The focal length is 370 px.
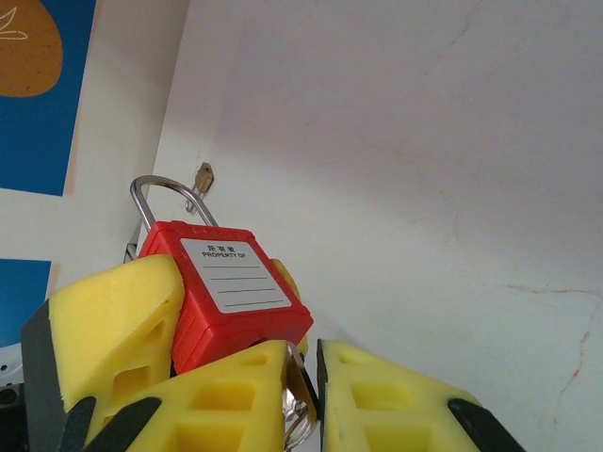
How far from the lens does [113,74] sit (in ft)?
2.060

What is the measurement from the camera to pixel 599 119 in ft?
0.522

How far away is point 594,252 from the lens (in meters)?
0.155

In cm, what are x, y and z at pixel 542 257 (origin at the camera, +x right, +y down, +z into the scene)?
(11.2, 1.5, 17.0)

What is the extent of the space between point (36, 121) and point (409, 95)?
0.609m

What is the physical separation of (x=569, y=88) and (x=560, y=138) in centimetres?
2.3

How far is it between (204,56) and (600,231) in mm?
525

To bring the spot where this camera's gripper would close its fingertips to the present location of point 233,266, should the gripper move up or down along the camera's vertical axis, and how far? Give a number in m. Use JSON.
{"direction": "up", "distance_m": 0.022}

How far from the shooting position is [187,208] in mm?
508

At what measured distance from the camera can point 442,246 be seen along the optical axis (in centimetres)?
21.0

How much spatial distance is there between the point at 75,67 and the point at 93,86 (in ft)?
0.117

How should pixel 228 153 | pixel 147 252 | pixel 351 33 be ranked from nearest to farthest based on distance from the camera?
pixel 147 252, pixel 351 33, pixel 228 153

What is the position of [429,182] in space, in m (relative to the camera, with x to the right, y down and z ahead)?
(0.078, -0.026, 0.222)

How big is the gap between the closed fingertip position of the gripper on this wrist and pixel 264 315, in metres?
0.015

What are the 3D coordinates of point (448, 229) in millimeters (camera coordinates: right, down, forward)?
(84, 2, 208)

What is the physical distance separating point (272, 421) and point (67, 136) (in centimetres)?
70.1

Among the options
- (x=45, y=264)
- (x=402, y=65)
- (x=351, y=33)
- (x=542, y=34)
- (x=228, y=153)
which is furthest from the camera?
(x=45, y=264)

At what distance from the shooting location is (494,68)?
0.198 m

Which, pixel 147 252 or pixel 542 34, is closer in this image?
pixel 147 252

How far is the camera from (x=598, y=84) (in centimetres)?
16.1

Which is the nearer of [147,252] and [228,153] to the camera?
[147,252]

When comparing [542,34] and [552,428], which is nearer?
[552,428]

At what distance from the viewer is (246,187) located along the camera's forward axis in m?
0.393

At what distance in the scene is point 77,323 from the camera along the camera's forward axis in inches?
3.63

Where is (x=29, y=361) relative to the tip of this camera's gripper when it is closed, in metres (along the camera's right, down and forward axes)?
(-0.076, 0.004, 0.008)

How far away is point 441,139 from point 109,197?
2.090ft

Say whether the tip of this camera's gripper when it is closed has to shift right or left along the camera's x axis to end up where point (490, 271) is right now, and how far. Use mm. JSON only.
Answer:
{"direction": "right", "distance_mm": 96}
